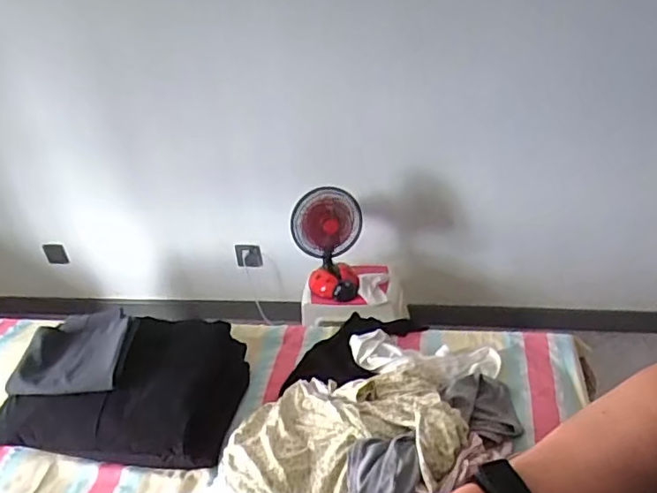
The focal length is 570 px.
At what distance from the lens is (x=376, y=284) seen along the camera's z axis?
1.792m

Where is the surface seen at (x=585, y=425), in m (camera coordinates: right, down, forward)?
(0.170, 0.118, 0.375)

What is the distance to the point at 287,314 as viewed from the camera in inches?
100.88

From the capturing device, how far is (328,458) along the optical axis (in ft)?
3.344

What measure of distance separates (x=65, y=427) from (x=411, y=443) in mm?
708

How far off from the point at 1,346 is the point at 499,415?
1.281 metres

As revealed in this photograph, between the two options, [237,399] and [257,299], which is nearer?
[237,399]

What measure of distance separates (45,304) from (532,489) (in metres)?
2.656

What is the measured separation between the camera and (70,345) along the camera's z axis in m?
1.281

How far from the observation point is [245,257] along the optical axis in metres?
2.302

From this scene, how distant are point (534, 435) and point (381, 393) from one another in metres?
0.303

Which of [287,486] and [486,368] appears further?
[486,368]

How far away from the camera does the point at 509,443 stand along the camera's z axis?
1.084 m

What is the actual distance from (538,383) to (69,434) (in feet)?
3.171

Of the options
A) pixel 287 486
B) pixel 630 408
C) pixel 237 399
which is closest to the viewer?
pixel 630 408

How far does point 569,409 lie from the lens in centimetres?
113.4

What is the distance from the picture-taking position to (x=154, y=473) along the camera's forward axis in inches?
44.90

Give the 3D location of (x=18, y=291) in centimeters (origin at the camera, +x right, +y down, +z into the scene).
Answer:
(-132.4, 19.0, 242.8)

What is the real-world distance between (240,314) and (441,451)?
1.552m

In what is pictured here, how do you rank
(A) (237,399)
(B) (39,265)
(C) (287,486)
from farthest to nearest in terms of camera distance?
(B) (39,265), (A) (237,399), (C) (287,486)

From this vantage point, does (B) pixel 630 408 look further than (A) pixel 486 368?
No

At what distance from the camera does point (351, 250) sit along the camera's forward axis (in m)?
1.883

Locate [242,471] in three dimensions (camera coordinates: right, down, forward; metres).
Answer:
(-0.153, 0.400, 1.014)
